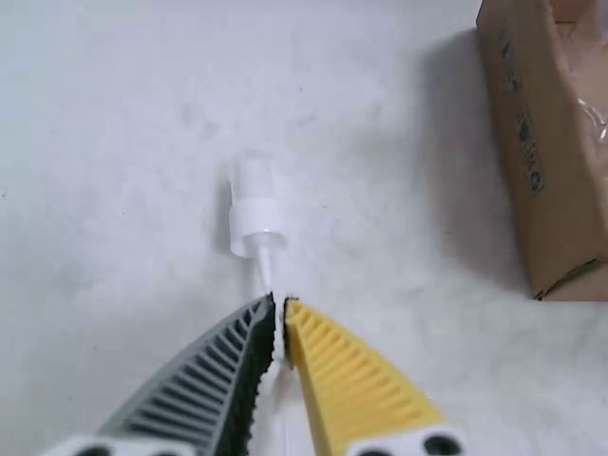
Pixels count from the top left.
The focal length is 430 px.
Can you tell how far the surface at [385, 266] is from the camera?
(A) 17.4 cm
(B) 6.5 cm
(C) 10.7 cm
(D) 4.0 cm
A
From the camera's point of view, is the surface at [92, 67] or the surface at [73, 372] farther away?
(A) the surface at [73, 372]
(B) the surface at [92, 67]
B
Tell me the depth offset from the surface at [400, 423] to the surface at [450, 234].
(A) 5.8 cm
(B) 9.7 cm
B
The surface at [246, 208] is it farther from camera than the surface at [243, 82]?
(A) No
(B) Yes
A
